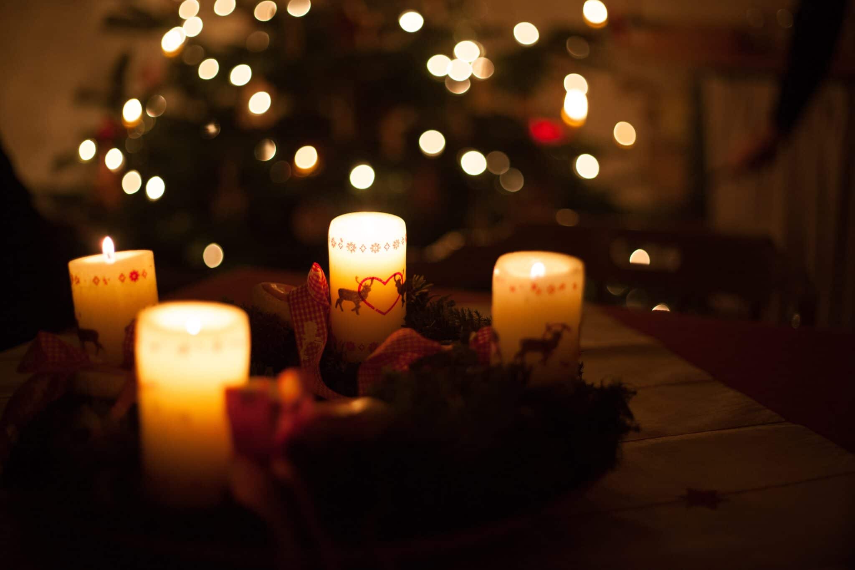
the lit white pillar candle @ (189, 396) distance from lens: 54.4 cm
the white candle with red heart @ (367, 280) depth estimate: 70.8 cm
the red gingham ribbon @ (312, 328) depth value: 72.4 cm
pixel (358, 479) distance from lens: 55.3 cm
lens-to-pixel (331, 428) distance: 55.2 cm
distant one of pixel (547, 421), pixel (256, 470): pixel (547, 421)
